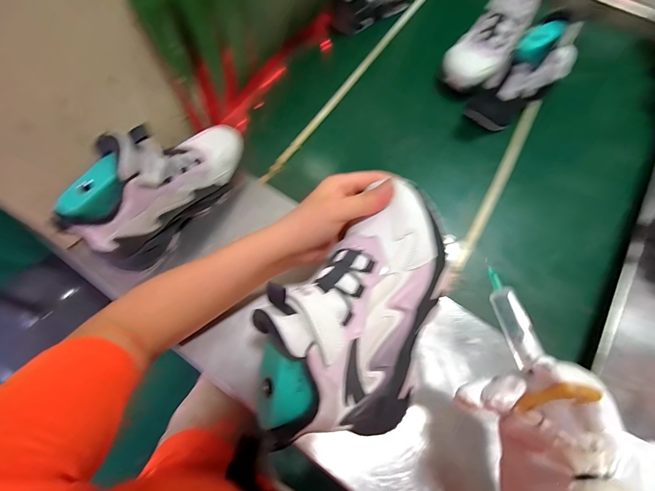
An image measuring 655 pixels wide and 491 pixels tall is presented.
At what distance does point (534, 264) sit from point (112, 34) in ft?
1.939

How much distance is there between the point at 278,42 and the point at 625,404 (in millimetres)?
684

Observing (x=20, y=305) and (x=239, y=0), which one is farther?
(x=20, y=305)

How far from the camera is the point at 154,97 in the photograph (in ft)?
1.484

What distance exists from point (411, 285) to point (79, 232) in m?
0.328

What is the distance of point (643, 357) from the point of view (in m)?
0.398

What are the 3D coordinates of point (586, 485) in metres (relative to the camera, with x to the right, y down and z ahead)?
(0.134, 0.124, 0.174)

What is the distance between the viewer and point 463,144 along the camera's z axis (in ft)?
1.932

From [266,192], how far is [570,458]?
1.489ft

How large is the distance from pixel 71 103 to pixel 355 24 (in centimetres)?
53.9

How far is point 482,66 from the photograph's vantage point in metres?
0.592

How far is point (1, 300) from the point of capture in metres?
1.064

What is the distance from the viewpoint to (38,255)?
1036mm

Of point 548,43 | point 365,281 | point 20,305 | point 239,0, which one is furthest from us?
point 20,305

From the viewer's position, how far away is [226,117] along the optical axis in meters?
0.544

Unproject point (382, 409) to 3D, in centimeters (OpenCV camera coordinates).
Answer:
(5.0, 14.7, 30.2)

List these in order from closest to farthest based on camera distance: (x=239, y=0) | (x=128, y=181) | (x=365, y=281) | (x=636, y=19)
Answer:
(x=365, y=281)
(x=128, y=181)
(x=239, y=0)
(x=636, y=19)

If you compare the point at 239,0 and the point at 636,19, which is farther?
the point at 636,19

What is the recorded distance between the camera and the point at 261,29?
504 millimetres

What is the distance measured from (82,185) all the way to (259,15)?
0.344 metres

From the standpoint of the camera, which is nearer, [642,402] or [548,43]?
[642,402]

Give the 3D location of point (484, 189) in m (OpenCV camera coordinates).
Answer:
(0.253, -0.090, 0.541)

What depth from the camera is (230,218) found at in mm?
485
